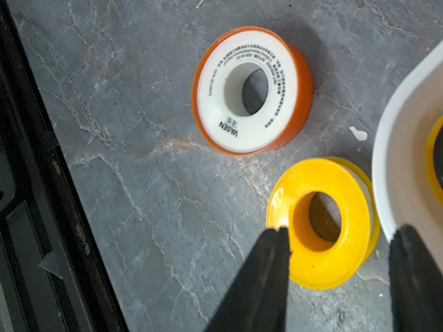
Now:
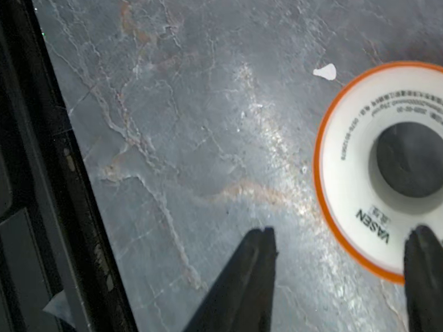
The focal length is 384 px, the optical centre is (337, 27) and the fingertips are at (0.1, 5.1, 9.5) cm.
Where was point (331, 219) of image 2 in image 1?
[205, 132]
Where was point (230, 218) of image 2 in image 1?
[159, 166]
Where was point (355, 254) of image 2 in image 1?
[220, 149]
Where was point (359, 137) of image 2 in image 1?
[218, 80]
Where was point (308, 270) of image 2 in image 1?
[209, 185]
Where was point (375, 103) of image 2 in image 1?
[225, 58]
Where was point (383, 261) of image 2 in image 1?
[235, 147]
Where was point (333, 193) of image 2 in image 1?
[206, 116]
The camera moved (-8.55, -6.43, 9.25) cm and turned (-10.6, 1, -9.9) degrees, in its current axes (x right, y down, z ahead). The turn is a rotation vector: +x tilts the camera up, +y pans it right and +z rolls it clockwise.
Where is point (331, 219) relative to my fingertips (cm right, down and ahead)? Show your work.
Same point in image 1: (205, 132)
Lens distortion: small
Corrected for the turn = (205, 132) rotated by (10.6, -1, 9.9) degrees = (191, 35)
Shift in y = 35 − 219 = -184 px
Pixels from centre = 35 − 27 = 8 px
Depth = (focal length × move down − pixels from centre × move ahead) / shift = (384 × (-6.43) − 8 × 9.25) / (-184) = (-2469.12 − 74) / (-184) = -2543.12 / (-184) = 13.8 cm
Right of the camera ≈ -0.2 cm
Down from the camera ≈ 6.5 cm
From the fingertips = (right, down, depth) − fingertips = (-0.2, 6.5, 13.8) − (0.1, 5.1, 9.5) = (-0.3, 1.4, 4.3) cm
Between the fingers? no
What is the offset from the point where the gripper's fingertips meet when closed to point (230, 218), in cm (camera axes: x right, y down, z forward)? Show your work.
Same point in image 1: (159, 166)
Lens distortion: small
Corrected for the turn = (159, 166) rotated by (10.6, -1, 9.9) degrees = (144, 59)
Shift in y = 59 − 218 = -159 px
Pixels from centre = 59 − 27 = 32 px
Depth = (focal length × move down − pixels from centre × move ahead) / shift = (384 × (-6.43) − 32 × 9.25) / (-159) = (-2469.12 − 296) / (-159) = -2765.12 / (-159) = 17.4 cm
Right of the camera ≈ -4.8 cm
Down from the camera ≈ 8.1 cm
From the fingertips = (right, down, depth) − fingertips = (-4.8, 8.1, 17.4) − (0.1, 5.1, 9.5) = (-4.9, 3.0, 7.9) cm
Between the fingers? no
